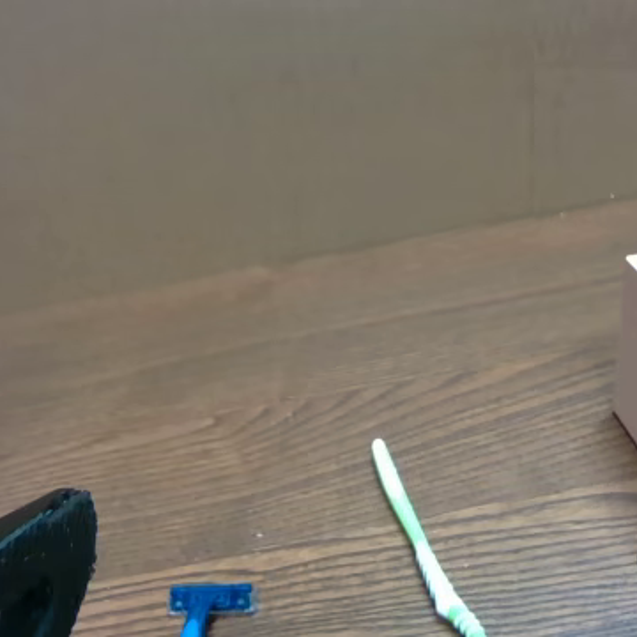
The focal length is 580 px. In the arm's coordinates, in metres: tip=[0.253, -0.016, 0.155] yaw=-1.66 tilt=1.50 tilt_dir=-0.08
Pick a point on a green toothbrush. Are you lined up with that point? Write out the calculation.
Green toothbrush: pixel (418, 538)
Spot straight below the gripper: below the image
Error right in the image ≈ 0.004 m
Error up in the image ≈ 0.126 m
Image right, in the arm's axes = (cos(yaw), sin(yaw)) = (cos(-1.66), sin(-1.66)) = (-0.089, -0.996)
Image up, in the arm's axes = (-sin(yaw), cos(yaw)) = (0.996, -0.089)
Move = error right · image right + error up · image up = 0.004 · (-0.089, -0.996) + 0.126 · (0.996, -0.089) = (0.125, -0.015) m
Target = tip + move = (0.253, -0.016) + (0.125, -0.015) = (0.378, -0.031) m
Length of the move = √(0.125² + (-0.015)²) = 0.126 m
Lined up (within 0.02 m)? 0.126 ≥ 0.02, so no
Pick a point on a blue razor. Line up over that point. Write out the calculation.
Blue razor: pixel (214, 604)
Spot straight below the gripper: below the image
Error right in the image ≈ -0.092 m
Error up in the image ≈ 0.097 m
Image right, in the arm's axes = (cos(yaw), sin(yaw)) = (cos(-1.66), sin(-1.66)) = (-0.089, -0.996)
Image up, in the arm's axes = (-sin(yaw), cos(yaw)) = (0.996, -0.089)
Move = error right · image right + error up · image up = -0.092 · (-0.089, -0.996) + 0.097 · (0.996, -0.089) = (0.105, 0.083) m
Target = tip + move = (0.253, -0.016) + (0.105, 0.083) = (0.358, 0.067) m
Length of the move = √(0.105² + 0.083²) = 0.134 m
Lined up before the move (within 0.02 m)? 0.134 ≥ 0.02, so no
